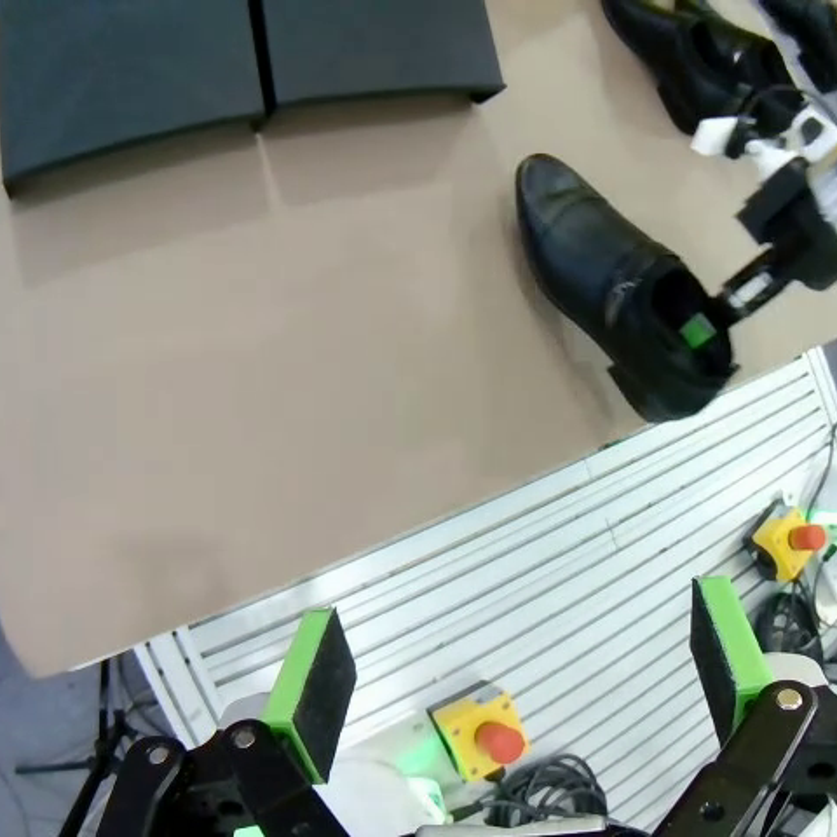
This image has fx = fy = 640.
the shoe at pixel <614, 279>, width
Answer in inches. roughly 4.0 in
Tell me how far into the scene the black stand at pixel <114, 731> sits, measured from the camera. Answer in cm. roughly 101.3 cm
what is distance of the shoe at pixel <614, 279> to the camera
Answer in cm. roughly 49.9 cm
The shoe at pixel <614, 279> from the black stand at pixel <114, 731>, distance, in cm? roughly 127.0 cm
